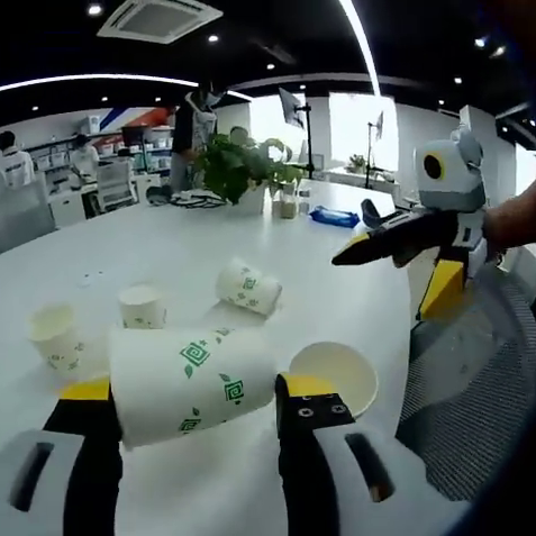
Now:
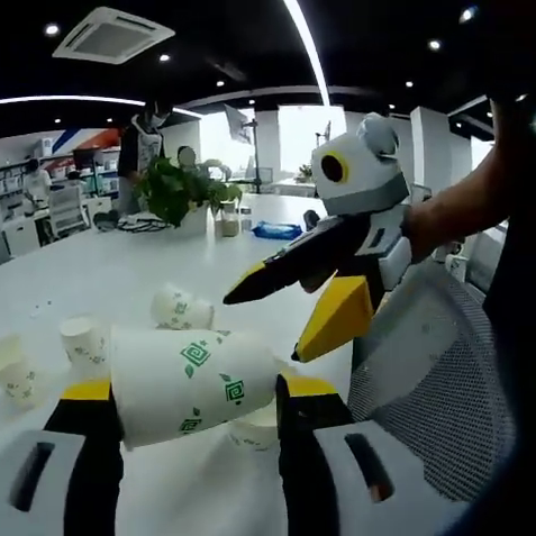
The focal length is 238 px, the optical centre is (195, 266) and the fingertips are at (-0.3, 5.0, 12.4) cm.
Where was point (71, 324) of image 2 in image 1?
[133, 292]
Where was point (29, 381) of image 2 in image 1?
[77, 352]
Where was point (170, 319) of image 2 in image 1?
[235, 295]
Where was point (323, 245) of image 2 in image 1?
[414, 229]
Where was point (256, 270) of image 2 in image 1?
[360, 240]
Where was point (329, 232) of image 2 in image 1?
[421, 218]
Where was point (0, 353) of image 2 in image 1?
[46, 322]
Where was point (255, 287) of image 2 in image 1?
[358, 254]
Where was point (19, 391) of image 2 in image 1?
[64, 363]
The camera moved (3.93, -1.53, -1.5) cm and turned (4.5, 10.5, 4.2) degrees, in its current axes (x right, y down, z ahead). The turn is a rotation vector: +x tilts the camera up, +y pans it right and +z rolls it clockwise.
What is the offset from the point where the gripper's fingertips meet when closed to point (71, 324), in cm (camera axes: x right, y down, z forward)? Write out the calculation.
Same point in image 1: (133, 292)
Lens distortion: too large to triangulate
Depth by eye ≈ 27.2 cm
Right of the camera ≈ -16.2 cm
Down from the camera ≈ 7.5 cm
Offset = (right, down, depth) − fingertips = (-16.2, 7.5, 27.2) − (-0.3, 5.0, 12.4) = (-15.9, 2.5, 14.8) cm
Would closing now pinch that exact spot? no
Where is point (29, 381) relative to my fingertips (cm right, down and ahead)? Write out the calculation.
Same point in image 1: (77, 352)
Lens distortion: too large to triangulate
Depth by eye ≈ 21.9 cm
Right of the camera ≈ -21.0 cm
Down from the camera ≈ 14.6 cm
Offset = (right, down, depth) − fingertips = (-21.0, 14.6, 21.9) − (-0.3, 5.0, 12.4) = (-20.7, 9.6, 9.5) cm
Would closing now pinch that exact spot? no
